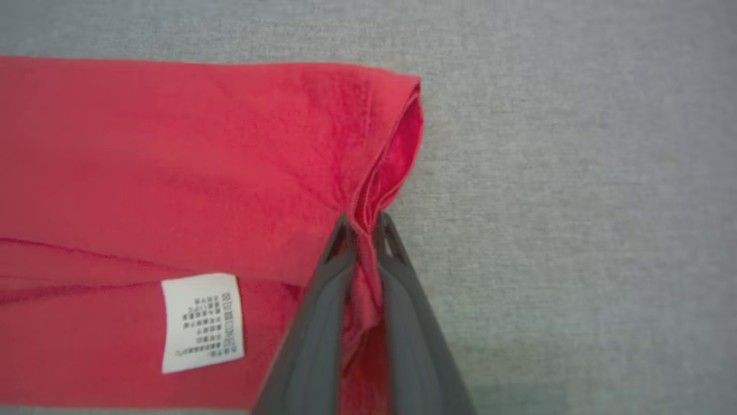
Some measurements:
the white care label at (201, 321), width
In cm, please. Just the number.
2.8

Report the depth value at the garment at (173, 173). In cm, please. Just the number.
11.0

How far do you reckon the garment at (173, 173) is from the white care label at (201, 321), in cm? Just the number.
5.8

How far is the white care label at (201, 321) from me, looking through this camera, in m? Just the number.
0.102

